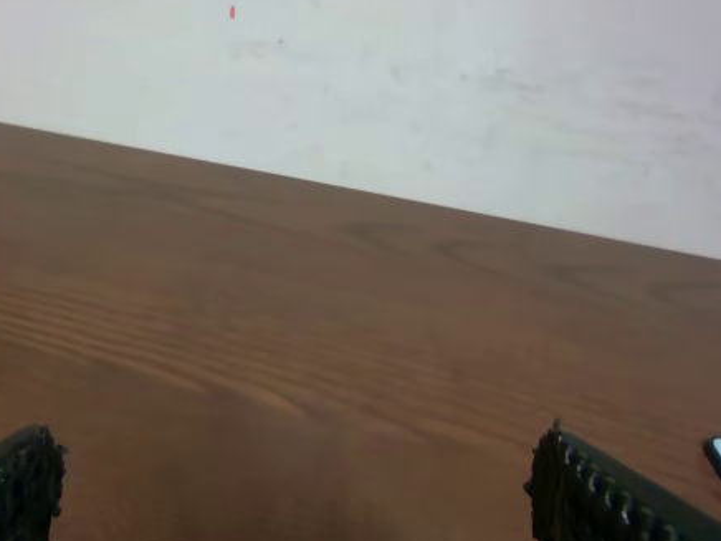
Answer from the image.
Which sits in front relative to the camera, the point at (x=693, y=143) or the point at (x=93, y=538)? the point at (x=93, y=538)
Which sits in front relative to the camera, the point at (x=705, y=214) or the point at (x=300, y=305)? the point at (x=300, y=305)
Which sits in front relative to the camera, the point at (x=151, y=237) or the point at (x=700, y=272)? the point at (x=151, y=237)
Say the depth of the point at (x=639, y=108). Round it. 55 centimetres
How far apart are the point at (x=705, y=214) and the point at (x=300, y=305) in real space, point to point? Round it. 46 centimetres
